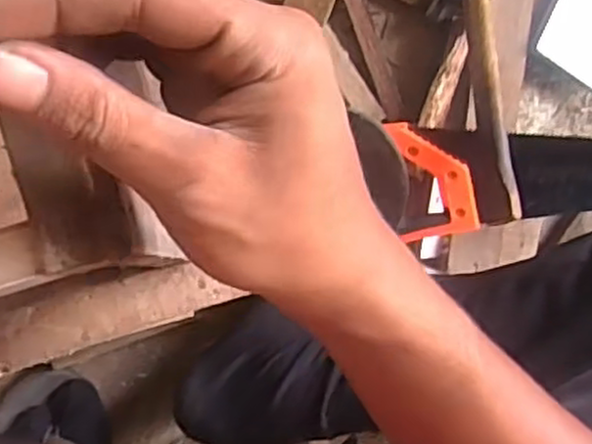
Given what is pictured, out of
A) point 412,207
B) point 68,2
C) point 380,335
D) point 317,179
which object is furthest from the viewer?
point 412,207

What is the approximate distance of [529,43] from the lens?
681mm

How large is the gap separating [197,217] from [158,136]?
24 millimetres

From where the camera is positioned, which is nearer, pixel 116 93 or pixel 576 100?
pixel 116 93

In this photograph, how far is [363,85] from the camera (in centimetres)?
69.4

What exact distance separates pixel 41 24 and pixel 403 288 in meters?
0.133

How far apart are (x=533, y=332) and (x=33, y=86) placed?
0.388 m

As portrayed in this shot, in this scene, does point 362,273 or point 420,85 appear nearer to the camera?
point 362,273

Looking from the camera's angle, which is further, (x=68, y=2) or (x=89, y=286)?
(x=89, y=286)

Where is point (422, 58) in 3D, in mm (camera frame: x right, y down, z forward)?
(126, -163, 704)

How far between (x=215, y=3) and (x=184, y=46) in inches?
0.57

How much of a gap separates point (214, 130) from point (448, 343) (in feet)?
0.354

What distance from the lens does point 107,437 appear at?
694 millimetres

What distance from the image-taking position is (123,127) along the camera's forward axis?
197 mm

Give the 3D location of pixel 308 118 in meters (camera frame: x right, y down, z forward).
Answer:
(0.004, -0.030, 0.206)

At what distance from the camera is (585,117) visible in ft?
2.442

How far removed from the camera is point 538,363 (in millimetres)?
465

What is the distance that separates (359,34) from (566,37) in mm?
208

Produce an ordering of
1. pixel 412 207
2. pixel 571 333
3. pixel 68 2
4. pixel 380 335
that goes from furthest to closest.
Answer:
pixel 412 207 > pixel 571 333 > pixel 380 335 > pixel 68 2

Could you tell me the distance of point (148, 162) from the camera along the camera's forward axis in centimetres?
19.9

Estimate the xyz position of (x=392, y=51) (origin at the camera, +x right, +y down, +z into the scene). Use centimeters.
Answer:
(9.7, -17.1, 71.1)

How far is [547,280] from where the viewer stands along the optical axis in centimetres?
51.1

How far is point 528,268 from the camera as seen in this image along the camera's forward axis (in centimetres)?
52.8
